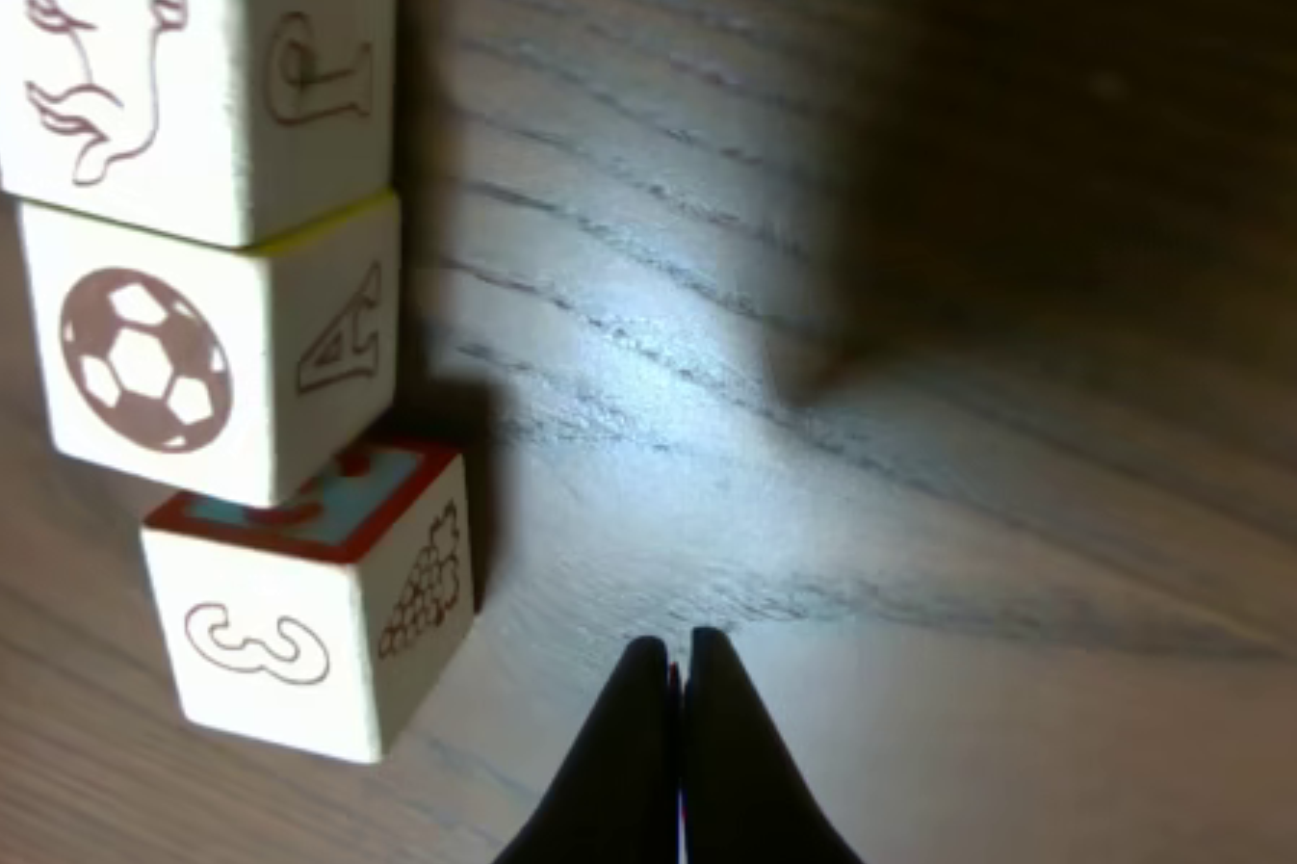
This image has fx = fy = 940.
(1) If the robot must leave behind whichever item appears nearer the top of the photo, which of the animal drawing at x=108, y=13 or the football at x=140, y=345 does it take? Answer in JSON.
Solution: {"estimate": "the football"}
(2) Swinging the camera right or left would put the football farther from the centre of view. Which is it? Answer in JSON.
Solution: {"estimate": "right"}
